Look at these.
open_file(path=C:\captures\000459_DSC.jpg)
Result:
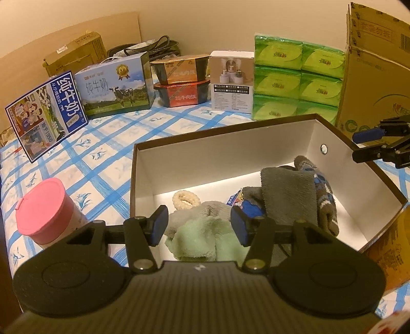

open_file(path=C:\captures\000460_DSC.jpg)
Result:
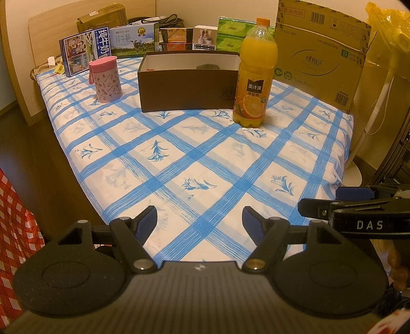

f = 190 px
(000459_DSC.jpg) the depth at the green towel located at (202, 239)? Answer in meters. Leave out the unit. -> 0.198
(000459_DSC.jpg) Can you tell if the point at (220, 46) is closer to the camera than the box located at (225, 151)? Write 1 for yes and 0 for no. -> 0
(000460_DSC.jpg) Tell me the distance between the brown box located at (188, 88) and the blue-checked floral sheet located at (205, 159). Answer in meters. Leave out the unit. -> 0.208
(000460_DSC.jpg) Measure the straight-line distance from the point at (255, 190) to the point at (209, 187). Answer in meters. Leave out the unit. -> 0.082
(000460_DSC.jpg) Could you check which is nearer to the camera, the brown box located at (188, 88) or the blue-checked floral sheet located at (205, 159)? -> blue-checked floral sheet
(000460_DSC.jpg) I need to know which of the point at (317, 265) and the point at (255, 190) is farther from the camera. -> point at (255, 190)
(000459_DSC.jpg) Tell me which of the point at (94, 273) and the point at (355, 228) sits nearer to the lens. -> point at (94, 273)
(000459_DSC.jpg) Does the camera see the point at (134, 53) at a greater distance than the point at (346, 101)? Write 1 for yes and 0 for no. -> 1
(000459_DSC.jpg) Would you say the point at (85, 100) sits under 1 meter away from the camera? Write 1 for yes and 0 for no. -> 1
